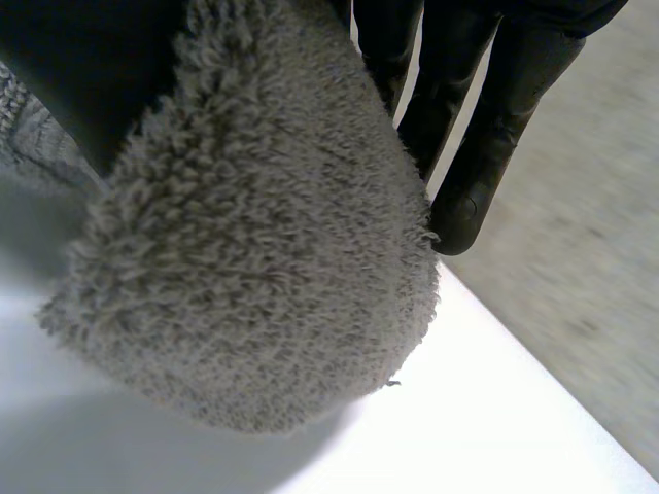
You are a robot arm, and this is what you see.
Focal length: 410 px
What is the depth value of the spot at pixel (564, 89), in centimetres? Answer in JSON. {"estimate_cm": 54.0}
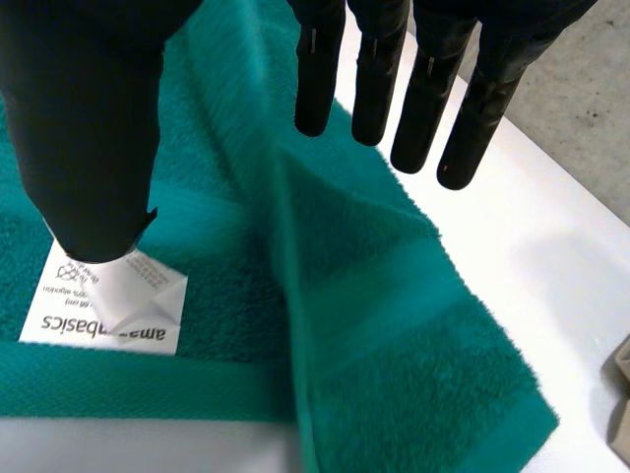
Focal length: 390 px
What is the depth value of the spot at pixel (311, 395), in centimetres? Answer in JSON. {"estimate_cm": 15.4}
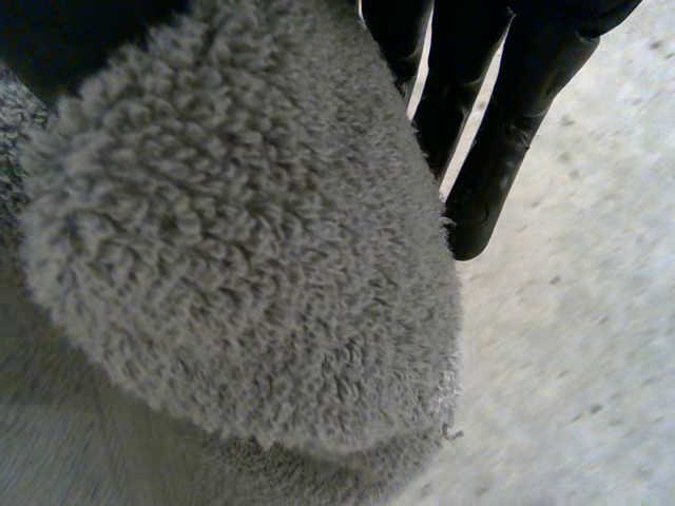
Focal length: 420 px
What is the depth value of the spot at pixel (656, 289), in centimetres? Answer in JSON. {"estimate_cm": 44.6}
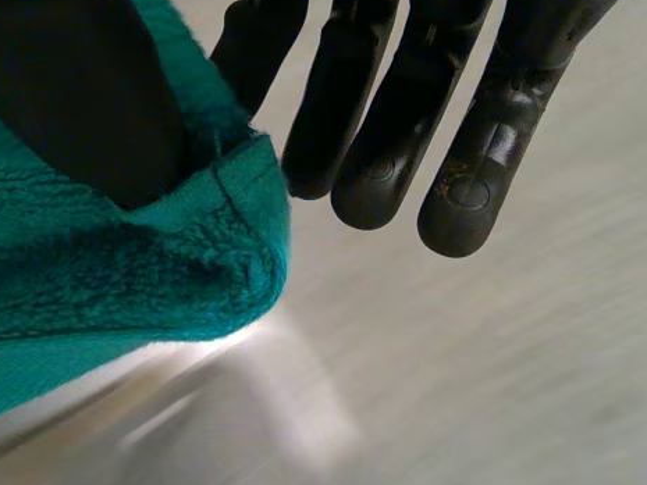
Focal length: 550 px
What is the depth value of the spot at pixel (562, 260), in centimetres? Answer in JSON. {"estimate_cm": 54.3}
